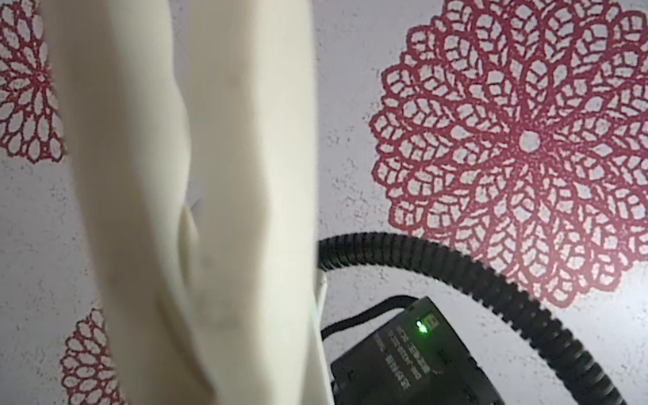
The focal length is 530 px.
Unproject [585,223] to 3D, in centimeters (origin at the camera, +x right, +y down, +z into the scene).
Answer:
(31.4, 1.9, 72.5)

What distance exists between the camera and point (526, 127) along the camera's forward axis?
0.707 meters

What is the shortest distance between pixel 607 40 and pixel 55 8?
2.493 ft

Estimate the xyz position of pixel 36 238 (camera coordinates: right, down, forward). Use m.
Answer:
(-0.379, 0.044, 0.652)

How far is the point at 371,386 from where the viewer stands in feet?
0.757

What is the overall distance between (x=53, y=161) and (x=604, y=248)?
0.701 meters

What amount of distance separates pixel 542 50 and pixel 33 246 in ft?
2.260

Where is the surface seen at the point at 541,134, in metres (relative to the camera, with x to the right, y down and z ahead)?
(0.261, -0.083, 0.709)

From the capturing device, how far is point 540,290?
0.728 meters

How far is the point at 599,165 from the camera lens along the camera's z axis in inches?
28.30

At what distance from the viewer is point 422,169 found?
699 millimetres

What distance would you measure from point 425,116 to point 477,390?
502mm

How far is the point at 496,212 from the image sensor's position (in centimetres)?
71.3

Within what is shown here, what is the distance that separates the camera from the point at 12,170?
0.639 meters

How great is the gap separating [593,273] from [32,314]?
0.715 metres

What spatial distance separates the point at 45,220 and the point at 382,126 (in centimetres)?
44.9

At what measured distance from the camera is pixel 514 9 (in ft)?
2.267

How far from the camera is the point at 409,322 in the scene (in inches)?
9.56
